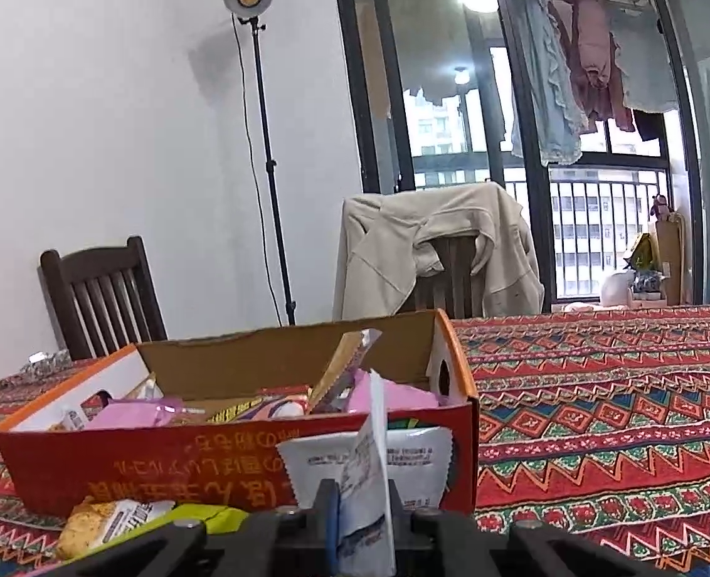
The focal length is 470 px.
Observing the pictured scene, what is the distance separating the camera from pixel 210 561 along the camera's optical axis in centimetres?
7.6

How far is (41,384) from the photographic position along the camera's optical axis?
0.64 m

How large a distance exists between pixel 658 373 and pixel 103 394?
529mm

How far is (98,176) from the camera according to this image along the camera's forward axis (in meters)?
1.10

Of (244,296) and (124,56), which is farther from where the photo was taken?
(244,296)

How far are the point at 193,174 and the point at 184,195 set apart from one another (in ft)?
0.43

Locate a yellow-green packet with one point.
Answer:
[204,516]

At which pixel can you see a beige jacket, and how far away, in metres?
(384,249), 1.218 metres

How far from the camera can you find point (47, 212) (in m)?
0.89

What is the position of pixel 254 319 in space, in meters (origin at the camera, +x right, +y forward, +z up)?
(-0.441, 2.020, -0.130)

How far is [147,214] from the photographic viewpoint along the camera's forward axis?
1.34 m

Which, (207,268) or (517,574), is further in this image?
(207,268)

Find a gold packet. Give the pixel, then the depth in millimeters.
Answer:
[117,522], 209 millimeters

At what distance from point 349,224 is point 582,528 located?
1.10m

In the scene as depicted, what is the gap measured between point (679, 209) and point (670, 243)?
334mm

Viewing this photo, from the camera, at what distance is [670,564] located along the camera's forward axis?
0.504 feet

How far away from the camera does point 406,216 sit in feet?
3.97

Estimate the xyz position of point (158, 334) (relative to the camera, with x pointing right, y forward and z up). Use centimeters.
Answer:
(-54.3, 121.3, -11.2)

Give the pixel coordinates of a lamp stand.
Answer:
(273, 195)

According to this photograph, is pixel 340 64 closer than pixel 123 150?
No

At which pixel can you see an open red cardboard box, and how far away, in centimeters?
(229, 468), 22.8 centimeters

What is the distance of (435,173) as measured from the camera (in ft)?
6.84
